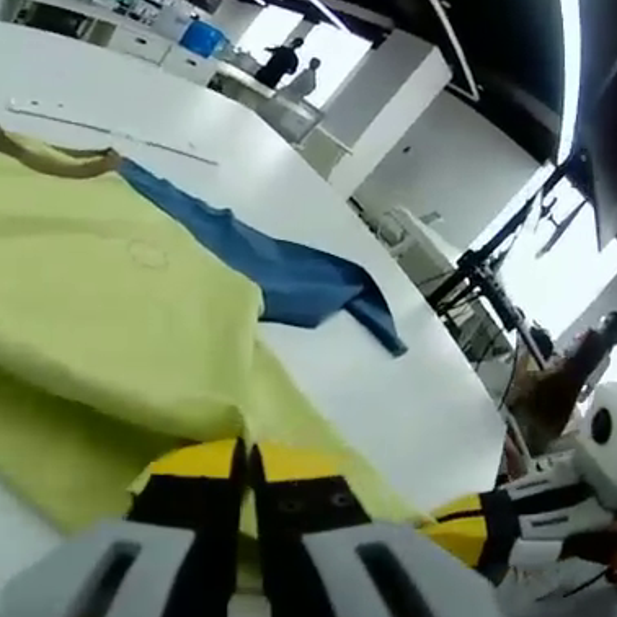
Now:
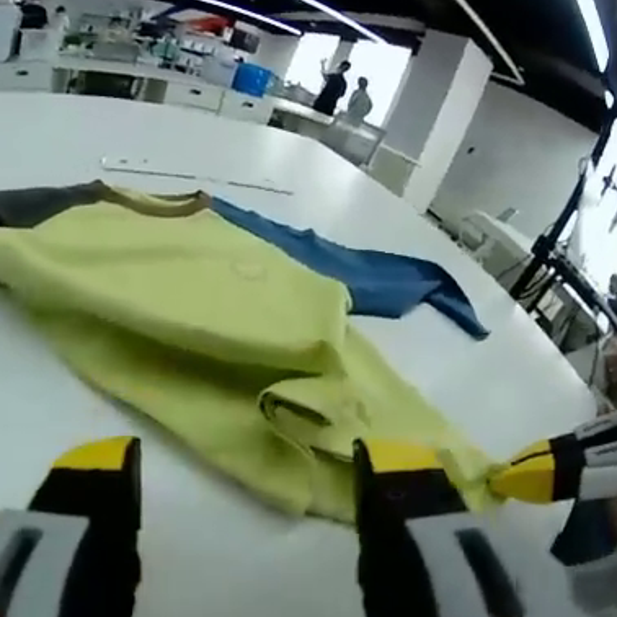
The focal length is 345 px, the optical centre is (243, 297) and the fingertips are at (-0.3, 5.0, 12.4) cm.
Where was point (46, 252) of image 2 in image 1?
out of view
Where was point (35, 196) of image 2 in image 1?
out of view
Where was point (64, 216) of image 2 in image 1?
out of view
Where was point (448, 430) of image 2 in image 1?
[360, 467]
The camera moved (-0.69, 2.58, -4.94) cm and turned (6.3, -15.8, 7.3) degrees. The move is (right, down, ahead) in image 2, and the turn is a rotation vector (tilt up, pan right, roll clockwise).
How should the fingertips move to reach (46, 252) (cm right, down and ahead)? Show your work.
In image 1: out of view, so can't triangulate
Depth ≈ 22.4 cm
Right of the camera ≈ -14.6 cm
Down from the camera ≈ -3.4 cm
Offset = (right, down, depth) - fingertips = (-14.6, -3.4, 22.4) - (-0.3, 5.0, 12.4) = (-14.3, -8.4, 10.0) cm
Is that point where the fingertips would close? no
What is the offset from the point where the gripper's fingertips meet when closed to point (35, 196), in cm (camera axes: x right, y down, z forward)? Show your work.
In image 1: out of view, so can't triangulate
Depth ≈ 25.2 cm
Right of the camera ≈ -18.2 cm
Down from the camera ≈ -8.8 cm
Offset = (right, down, depth) - fingertips = (-18.2, -8.8, 25.2) - (-0.3, 5.0, 12.4) = (-17.9, -13.8, 12.8) cm
Is that point where the fingertips would close? no
